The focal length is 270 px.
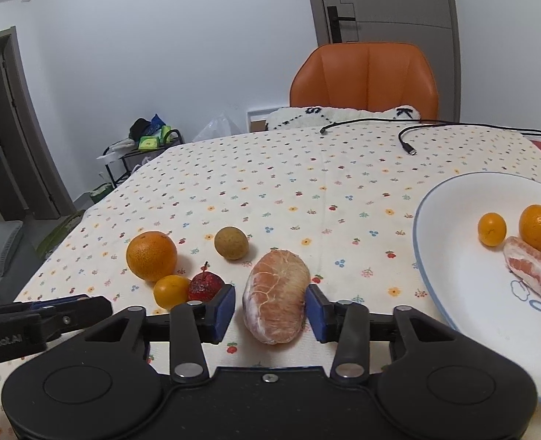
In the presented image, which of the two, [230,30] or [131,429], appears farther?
[230,30]

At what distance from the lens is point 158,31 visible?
1398 millimetres

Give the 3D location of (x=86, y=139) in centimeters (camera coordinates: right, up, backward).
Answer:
(-163.7, 72.0, -197.2)

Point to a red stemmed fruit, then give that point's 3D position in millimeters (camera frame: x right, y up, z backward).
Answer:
[205,286], at (-42, -42, -170)

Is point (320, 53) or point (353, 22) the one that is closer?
point (320, 53)

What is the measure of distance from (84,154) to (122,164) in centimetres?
57.4

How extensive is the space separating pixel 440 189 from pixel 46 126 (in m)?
2.891

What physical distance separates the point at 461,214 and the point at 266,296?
0.524ft

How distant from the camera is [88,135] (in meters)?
1.936

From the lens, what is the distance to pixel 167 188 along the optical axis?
1.169ft

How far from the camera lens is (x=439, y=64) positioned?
48.17 inches

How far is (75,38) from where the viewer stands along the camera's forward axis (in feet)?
4.630

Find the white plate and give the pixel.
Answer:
(446, 277)

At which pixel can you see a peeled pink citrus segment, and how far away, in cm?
[276, 295], 13.1 cm

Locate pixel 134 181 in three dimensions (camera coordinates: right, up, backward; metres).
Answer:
(-0.222, 0.064, -0.408)

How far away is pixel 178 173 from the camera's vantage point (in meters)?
0.393

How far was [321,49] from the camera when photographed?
0.796 metres

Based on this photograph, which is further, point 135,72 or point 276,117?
point 135,72

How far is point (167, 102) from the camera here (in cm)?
170.5

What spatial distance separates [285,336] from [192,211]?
197 mm
